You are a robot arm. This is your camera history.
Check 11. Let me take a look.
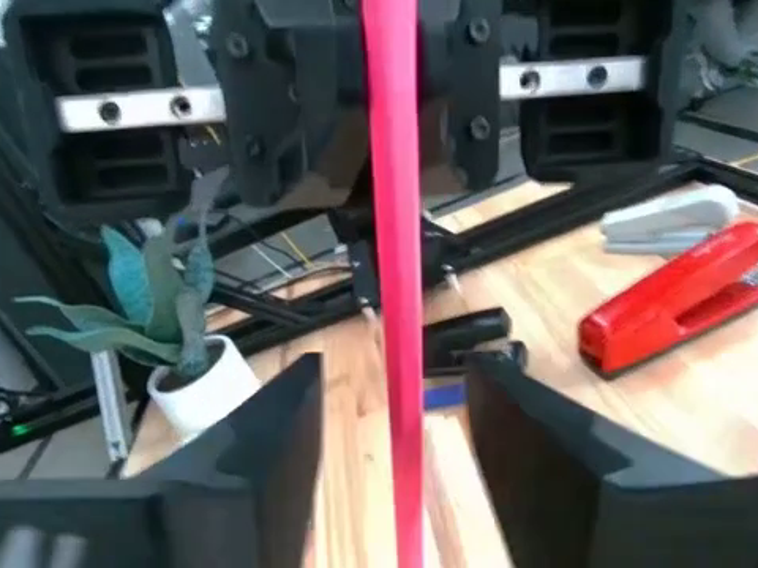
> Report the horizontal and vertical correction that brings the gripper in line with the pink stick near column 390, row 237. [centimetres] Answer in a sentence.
The offset is 0.4 centimetres to the left and 3.2 centimetres up.
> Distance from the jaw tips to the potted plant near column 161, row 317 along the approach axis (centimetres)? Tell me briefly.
Around 32.3 centimetres to go.
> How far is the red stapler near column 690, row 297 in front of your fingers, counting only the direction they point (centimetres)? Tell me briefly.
26.5 centimetres more.
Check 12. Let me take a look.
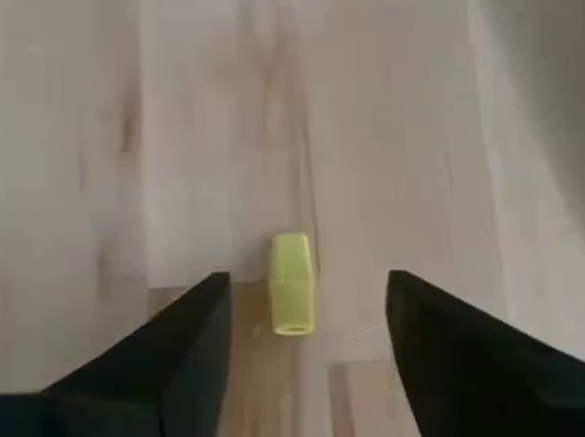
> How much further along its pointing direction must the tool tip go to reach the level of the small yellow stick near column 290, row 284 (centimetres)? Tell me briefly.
Around 0.9 centimetres forward.
